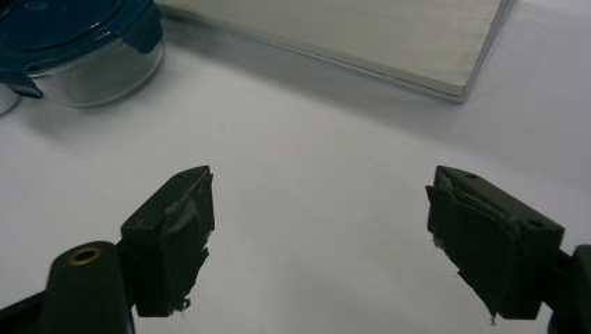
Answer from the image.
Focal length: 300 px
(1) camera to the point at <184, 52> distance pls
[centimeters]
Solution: 32.5
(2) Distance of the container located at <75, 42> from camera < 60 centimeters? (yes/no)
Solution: Yes
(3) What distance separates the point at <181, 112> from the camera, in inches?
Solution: 10.7
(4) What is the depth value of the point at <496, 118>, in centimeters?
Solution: 22.0
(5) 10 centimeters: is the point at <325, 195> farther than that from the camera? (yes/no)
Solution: Yes
